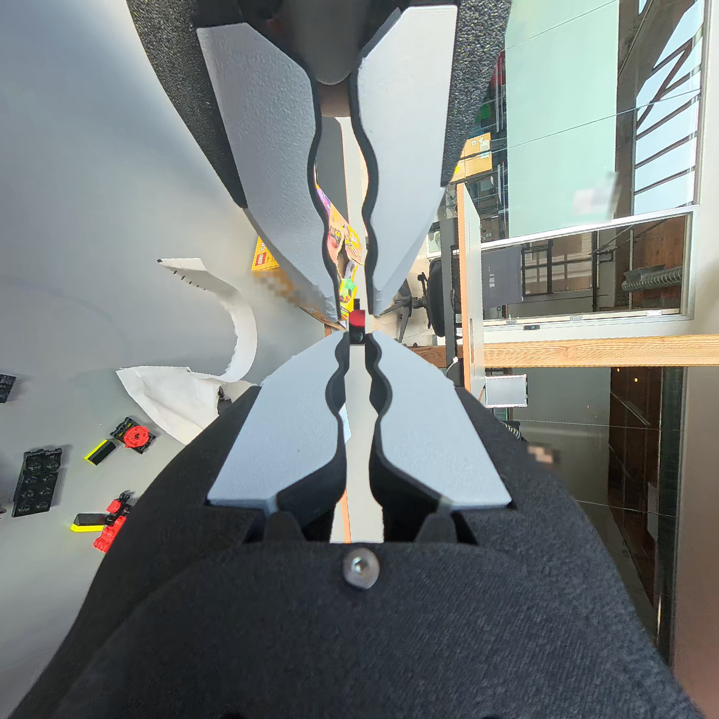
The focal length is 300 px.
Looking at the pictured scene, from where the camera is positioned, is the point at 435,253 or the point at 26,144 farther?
the point at 435,253

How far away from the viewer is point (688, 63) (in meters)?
2.60

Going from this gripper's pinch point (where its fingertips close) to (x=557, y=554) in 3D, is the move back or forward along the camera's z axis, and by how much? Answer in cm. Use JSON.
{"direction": "back", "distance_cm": 8.8}

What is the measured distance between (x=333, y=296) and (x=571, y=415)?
412.4 cm

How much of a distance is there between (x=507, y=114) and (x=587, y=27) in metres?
0.85

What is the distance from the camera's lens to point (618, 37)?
2.77 metres

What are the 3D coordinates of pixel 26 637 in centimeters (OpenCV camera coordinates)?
(-20.5, 17.1, 18.6)

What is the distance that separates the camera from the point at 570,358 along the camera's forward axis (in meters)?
2.13

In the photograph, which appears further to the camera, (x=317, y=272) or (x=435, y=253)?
(x=435, y=253)

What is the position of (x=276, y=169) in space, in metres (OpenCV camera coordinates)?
(-0.025, -0.058, 0.092)

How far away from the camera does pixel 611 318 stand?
10.113 feet

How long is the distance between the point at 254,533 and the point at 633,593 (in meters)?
5.28

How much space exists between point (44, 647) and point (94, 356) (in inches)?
7.43

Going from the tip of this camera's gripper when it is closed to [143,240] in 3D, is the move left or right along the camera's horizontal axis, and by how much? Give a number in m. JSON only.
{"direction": "left", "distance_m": 0.177}

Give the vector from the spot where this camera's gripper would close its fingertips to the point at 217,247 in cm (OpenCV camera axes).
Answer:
(-14.6, -10.5, 16.7)

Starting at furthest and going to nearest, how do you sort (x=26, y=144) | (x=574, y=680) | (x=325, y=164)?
(x=325, y=164) → (x=26, y=144) → (x=574, y=680)

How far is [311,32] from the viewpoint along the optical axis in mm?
94

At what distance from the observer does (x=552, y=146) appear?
122.27 inches

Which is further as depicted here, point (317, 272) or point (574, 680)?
point (317, 272)

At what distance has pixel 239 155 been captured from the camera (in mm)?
90

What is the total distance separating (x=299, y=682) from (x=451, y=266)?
1.78 metres

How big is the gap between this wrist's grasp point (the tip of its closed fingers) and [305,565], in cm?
10.4

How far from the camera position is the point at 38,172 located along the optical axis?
0.19 m

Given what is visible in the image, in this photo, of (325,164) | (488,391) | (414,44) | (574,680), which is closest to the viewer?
(574,680)

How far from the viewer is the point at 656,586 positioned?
10.763 ft

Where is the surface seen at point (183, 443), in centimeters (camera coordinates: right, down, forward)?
(-15.1, 7.3, 26.0)

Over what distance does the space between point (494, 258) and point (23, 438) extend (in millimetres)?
2599
